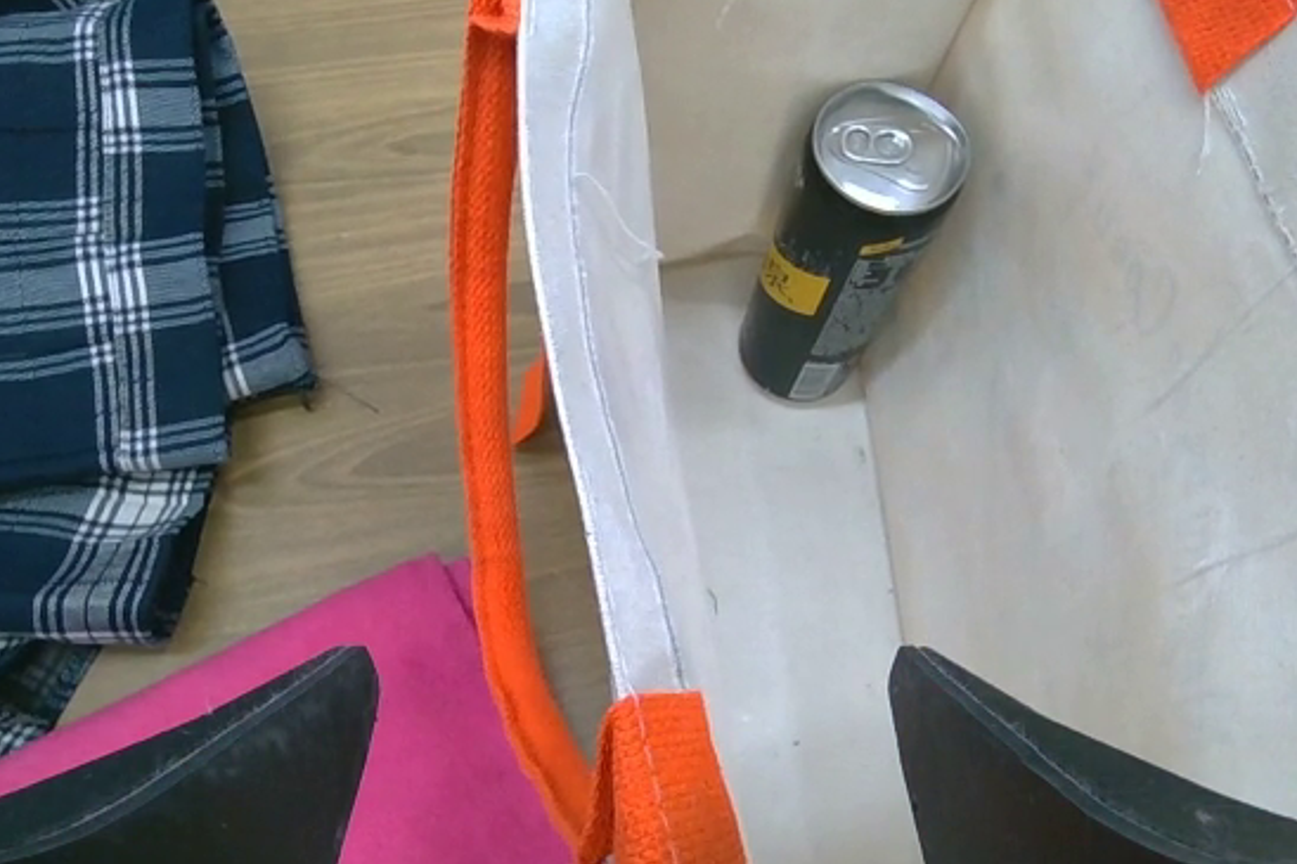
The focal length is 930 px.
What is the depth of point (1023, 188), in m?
0.305
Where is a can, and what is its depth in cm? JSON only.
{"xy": [886, 152], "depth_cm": 31.3}
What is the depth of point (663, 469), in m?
0.237
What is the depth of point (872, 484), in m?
0.437
